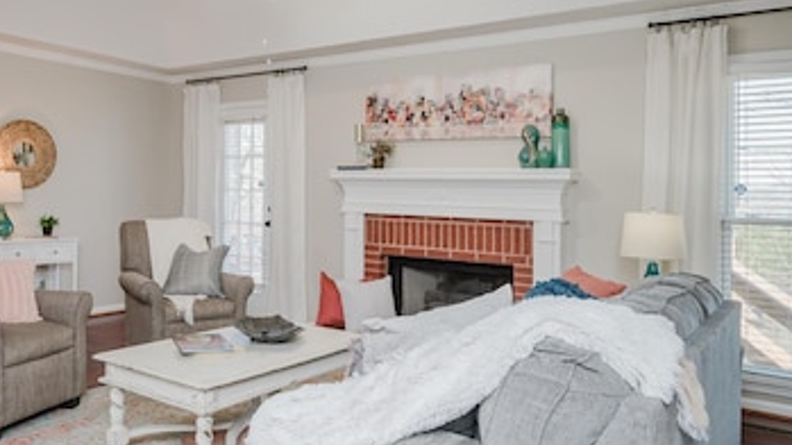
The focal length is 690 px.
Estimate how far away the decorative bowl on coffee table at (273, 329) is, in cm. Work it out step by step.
Edges: (240, 331), (301, 328)
Real size ≈ 30.5 cm
Size in pixels = √((301 − 240)² + (331 − 328)²) = 61 px
Depth = focal length × real size / size in pixels = 690 × 30.5 / 61 = 345.0 cm
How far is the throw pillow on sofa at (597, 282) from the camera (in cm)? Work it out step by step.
Edges: (563, 272), (619, 294)
Real size ≈ 29.6 cm
Size in pixels = √((619 − 563)² + (294 − 272)²) = 60 px
Depth = focal length × real size / size in pixels = 690 × 29.6 / 60 = 340.4 cm
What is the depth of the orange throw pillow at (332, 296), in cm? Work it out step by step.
Edges: (326, 272), (322, 326)
Real size ≈ 36.0 cm
Size in pixels = √((326 − 322)² + (326 − 272)²) = 54 px
Depth = focal length × real size / size in pixels = 690 × 36.0 / 54 = 460.0 cm
